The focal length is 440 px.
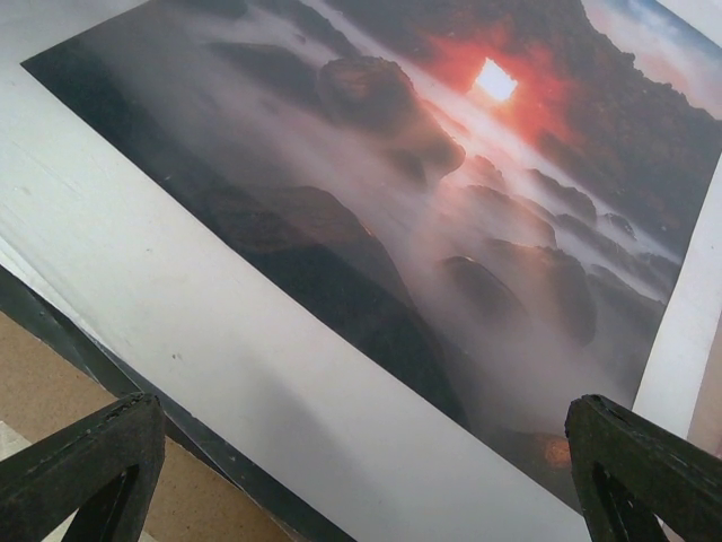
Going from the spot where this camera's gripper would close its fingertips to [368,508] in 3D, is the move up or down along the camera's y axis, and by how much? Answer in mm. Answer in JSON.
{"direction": "down", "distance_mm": 45}

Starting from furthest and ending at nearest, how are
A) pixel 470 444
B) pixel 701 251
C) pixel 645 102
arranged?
pixel 645 102 → pixel 701 251 → pixel 470 444

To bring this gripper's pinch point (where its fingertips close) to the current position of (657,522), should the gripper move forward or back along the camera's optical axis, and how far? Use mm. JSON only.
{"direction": "back", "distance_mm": 18}

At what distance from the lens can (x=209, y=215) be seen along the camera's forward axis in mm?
165

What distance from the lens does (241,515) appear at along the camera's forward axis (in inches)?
5.32

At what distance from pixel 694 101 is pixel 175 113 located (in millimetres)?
289

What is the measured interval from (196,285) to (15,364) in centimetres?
5.8

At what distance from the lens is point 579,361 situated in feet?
0.595

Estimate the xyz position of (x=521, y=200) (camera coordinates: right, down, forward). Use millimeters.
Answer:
(74, -31, 203)

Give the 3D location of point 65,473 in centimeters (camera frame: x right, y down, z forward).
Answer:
(-4.5, 3.1, 6.6)

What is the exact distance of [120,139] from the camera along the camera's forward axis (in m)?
0.167

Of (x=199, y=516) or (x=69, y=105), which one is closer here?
(x=199, y=516)

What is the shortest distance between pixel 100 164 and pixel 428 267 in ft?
0.428

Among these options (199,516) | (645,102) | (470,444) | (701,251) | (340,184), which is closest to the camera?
(199,516)

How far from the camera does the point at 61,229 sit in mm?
152

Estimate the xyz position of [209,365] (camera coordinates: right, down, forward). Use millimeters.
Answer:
(-51, 32, 148)

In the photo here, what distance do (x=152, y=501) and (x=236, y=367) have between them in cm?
4.6

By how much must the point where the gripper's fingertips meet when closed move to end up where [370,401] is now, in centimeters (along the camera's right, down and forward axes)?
(0.3, 1.4, 6.0)

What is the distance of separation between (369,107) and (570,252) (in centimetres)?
11.2

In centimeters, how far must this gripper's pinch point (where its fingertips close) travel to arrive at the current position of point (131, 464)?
4.6

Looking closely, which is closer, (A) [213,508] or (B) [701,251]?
(A) [213,508]

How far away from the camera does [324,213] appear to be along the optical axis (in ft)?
0.580

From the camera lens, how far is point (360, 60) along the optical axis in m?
0.209

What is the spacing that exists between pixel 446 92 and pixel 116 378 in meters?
0.186

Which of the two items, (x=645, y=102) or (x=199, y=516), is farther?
(x=645, y=102)

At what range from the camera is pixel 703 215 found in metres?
0.231

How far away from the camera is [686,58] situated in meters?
0.274
